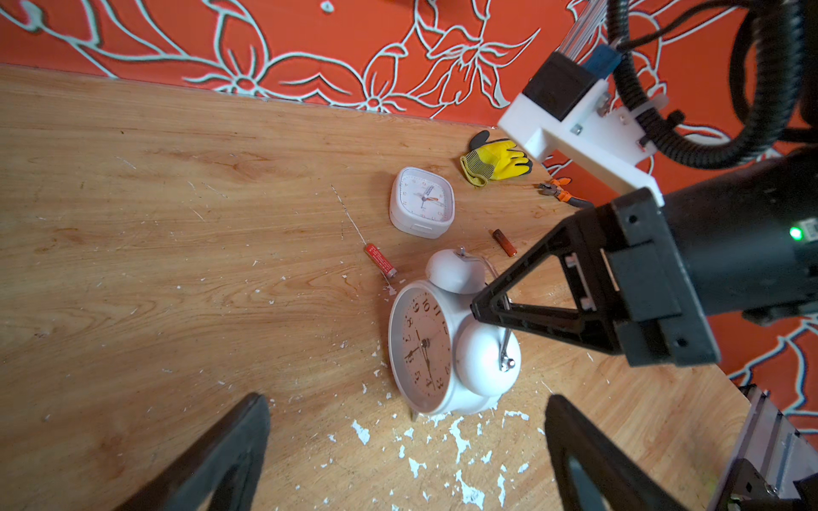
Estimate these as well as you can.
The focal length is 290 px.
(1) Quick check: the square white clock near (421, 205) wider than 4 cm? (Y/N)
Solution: Y.
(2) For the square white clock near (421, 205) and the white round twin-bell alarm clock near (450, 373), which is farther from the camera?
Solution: The square white clock.
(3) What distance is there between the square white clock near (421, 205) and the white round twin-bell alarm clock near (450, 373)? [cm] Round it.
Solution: 25 cm.
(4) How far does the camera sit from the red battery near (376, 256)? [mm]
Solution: 354 mm.
